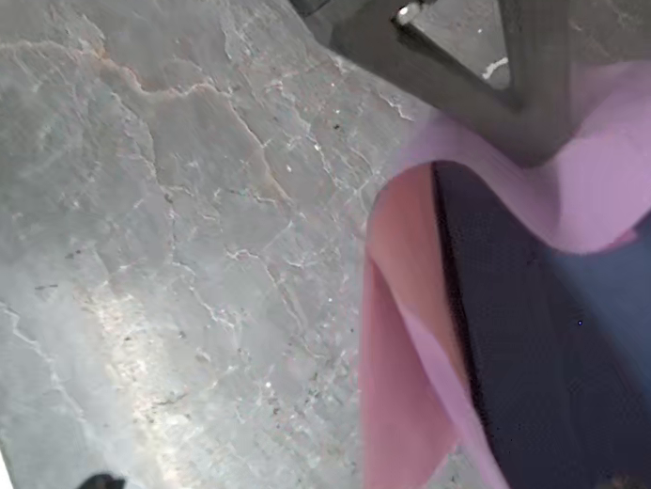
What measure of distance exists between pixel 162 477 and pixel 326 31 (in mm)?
268

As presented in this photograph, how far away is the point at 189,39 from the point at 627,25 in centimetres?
25.0

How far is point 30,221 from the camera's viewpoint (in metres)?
0.360

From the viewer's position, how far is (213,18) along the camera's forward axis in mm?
357

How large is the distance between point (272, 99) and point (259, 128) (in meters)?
0.017

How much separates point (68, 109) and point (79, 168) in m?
0.033

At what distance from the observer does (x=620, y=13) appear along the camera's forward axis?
333 mm

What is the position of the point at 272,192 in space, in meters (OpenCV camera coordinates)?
(-0.028, -0.029, 0.348)

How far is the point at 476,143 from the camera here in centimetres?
17.1

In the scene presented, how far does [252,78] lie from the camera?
35.3cm

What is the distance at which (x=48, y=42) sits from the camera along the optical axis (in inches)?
14.40

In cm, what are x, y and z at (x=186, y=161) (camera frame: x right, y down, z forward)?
(-7.7, -4.5, 35.3)

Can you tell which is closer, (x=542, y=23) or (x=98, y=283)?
(x=542, y=23)

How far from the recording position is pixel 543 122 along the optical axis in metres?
0.168

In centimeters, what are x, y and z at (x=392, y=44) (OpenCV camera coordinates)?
(1.6, -4.5, 14.4)

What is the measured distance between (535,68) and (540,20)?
0.52 inches

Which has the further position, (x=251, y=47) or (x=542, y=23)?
(x=251, y=47)

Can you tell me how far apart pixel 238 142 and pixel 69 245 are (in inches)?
4.10

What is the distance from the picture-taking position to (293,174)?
0.347m

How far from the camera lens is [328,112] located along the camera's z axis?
0.347 metres
